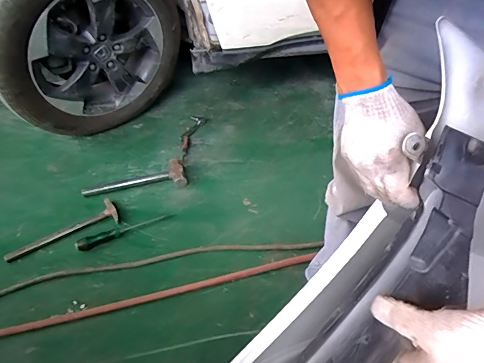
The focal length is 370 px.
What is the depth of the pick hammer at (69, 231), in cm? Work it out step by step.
Opposite edges: (3, 257), (119, 214)
True size across the line of sight ≈ 34.0 cm
Apparent size = √((119 - 3)² + (257 - 214)²) = 124 px
Distance = focal length · true size / apparent size = 370 · 34.0 / 124 = 101.5 cm
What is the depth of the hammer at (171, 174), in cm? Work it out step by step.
Opposite edges: (81, 191), (187, 179)
True size across the line of sight ≈ 34.5 cm
Apparent size = √((187 - 81)² + (191 - 179)²) = 107 px
Distance = focal length · true size / apparent size = 370 · 34.5 / 107 = 119.3 cm
